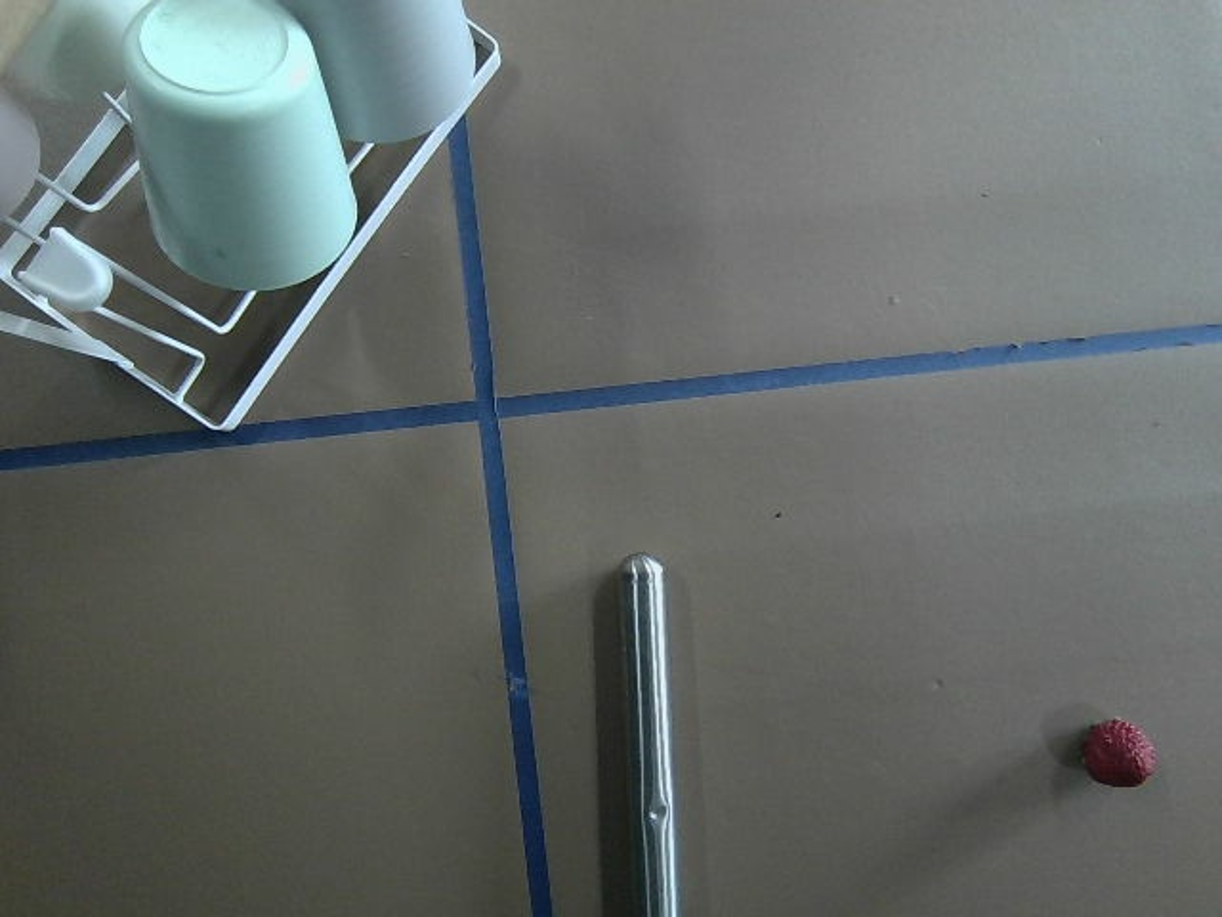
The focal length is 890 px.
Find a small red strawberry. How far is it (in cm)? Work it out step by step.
Position in the image: (1117, 753)
Edges: (1119, 721), (1119, 786)
Apparent span = 786 − 721 = 65 px
Real span ≈ 3.0 cm
Depth = focal length × real span / apparent span = 890 × 3.0 / 65 = 41.1 cm
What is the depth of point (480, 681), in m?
0.425
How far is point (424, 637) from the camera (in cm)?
42.4
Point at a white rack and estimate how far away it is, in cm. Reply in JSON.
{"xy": [302, 300], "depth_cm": 42.3}
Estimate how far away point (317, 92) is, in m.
0.294
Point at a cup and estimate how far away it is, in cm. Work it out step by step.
Position in the image: (249, 190)
Edges: (140, 159), (333, 121)
Apparent span = √((333 − 140)² + (159 − 121)²) = 197 px
Real span ≈ 6.4 cm
Depth = focal length × real span / apparent span = 890 × 6.4 / 197 = 28.9 cm
